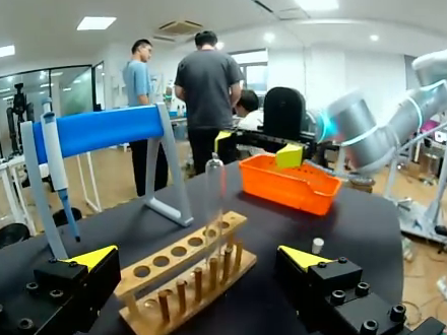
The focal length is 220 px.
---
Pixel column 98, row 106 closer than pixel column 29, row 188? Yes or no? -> no
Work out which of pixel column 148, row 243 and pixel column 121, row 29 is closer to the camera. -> pixel column 148, row 243
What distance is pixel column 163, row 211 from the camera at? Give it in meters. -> 0.51
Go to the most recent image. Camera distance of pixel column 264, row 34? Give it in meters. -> 3.92
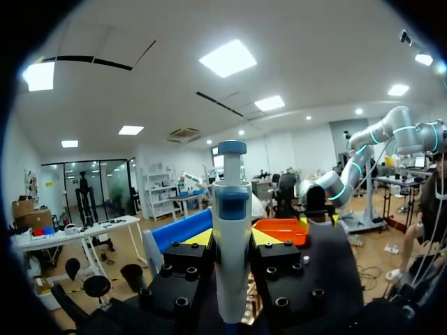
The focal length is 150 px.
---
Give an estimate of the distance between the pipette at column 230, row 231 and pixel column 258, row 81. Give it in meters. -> 2.72
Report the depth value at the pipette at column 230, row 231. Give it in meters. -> 0.08
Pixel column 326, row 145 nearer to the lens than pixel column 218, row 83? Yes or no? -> no
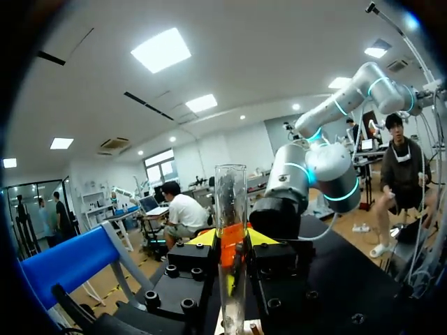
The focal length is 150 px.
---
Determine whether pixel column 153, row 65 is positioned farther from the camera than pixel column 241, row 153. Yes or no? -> no
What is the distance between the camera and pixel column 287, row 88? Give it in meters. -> 3.02
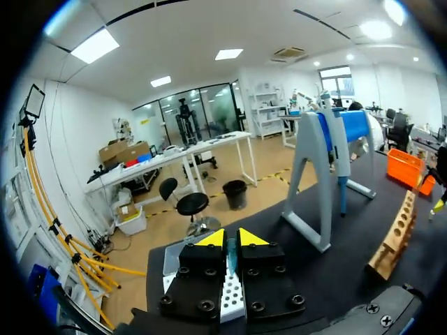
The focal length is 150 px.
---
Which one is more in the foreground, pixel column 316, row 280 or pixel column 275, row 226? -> pixel column 316, row 280
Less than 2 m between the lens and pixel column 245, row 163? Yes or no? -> no
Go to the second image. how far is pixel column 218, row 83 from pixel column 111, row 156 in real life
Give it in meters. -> 4.87
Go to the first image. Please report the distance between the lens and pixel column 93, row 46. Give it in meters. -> 3.78
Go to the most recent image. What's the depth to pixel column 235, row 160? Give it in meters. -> 3.23
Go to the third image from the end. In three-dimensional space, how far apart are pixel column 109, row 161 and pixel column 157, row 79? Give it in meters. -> 4.47
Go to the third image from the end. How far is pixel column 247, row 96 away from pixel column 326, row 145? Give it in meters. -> 3.61
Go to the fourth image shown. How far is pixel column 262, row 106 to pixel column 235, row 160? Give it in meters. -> 2.31
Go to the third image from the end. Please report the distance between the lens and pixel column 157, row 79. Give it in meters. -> 1.65
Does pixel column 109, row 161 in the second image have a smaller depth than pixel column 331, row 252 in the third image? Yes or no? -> no
